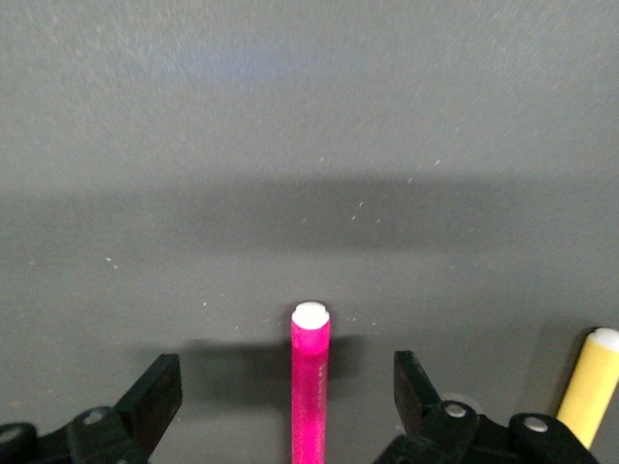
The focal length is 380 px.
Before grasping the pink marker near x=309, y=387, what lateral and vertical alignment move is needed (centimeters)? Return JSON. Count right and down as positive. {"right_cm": 0.9, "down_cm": 0.0}
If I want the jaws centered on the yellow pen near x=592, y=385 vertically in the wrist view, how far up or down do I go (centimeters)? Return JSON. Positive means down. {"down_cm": 0.5}
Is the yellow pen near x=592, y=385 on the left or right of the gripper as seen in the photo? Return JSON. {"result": "right"}
